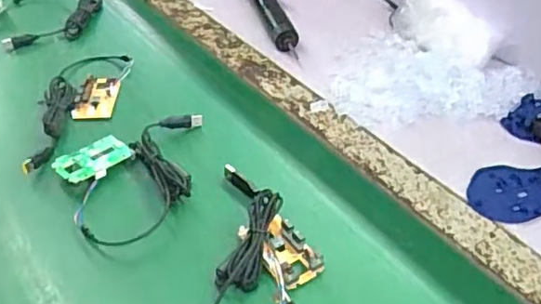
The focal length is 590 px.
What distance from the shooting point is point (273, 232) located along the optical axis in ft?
1.809

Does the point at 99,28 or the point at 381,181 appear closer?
the point at 381,181

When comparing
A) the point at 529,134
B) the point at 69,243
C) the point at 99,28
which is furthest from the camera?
the point at 99,28

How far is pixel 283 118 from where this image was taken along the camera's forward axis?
696 millimetres

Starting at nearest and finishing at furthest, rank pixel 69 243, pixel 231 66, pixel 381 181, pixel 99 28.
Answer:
pixel 69 243 < pixel 381 181 < pixel 231 66 < pixel 99 28

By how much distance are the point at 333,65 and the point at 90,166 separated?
339mm

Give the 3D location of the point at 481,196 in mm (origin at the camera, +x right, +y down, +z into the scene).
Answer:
(213, 45, 595)

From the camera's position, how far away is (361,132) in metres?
0.673

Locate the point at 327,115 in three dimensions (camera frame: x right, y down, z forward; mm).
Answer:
(68, -43, 696)

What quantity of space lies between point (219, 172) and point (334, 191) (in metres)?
0.122

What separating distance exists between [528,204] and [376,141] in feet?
0.551

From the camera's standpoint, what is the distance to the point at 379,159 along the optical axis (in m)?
0.635

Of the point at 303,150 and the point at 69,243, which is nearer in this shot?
the point at 69,243

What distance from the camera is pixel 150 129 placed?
25.95 inches

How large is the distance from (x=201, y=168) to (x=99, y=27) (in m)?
0.375

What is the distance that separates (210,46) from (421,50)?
0.964 ft

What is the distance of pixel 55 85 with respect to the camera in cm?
73.4

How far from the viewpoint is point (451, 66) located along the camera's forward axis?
0.745 meters

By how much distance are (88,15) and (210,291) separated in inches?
21.21

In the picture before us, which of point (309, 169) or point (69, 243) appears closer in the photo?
point (69, 243)

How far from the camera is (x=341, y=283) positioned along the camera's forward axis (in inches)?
20.43

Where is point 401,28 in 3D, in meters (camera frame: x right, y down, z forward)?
(0.189, -0.179, 0.850)

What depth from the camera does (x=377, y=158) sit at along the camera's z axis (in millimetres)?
637
